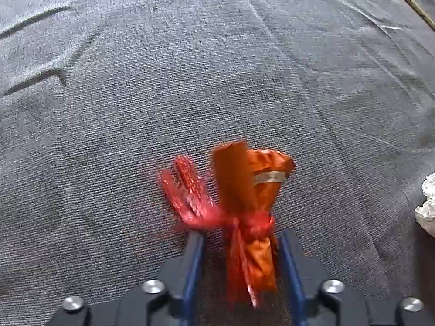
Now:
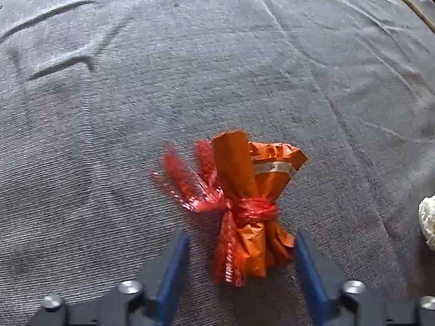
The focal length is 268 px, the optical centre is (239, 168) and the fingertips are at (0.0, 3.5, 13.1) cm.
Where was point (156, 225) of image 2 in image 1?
[128, 252]
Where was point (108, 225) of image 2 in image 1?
[80, 251]
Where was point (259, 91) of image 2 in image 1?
[241, 103]
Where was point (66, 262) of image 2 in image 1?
[42, 286]
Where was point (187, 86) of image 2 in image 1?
[162, 100]
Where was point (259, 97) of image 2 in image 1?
[239, 109]
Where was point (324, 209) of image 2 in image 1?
[308, 232]
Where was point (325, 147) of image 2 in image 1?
[312, 163]
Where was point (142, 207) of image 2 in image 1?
[113, 232]
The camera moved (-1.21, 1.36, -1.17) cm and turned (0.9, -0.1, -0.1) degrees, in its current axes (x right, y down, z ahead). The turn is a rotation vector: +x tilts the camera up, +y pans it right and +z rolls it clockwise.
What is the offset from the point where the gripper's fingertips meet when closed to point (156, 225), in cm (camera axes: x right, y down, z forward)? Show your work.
Match in image 1: (128, 252)
Lens distortion: too large to triangulate
Estimated depth ≈ 13.0 cm
Right of the camera ≈ -4.2 cm
Down from the camera ≈ 2.9 cm
Offset = (right, down, depth) - fingertips = (-4.2, 2.9, 13.0) - (0.0, 3.5, 13.1) = (-4.2, -0.6, -0.1) cm
Between the fingers? maybe
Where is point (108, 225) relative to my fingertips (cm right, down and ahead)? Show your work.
Match in image 1: (80, 251)
Lens distortion: too large to triangulate
Estimated depth ≈ 12.3 cm
Right of the camera ≈ -6.7 cm
Down from the camera ≈ 2.9 cm
Offset = (right, down, depth) - fingertips = (-6.7, 2.9, 12.3) - (0.0, 3.5, 13.1) = (-6.7, -0.6, -0.8) cm
Between the fingers? no
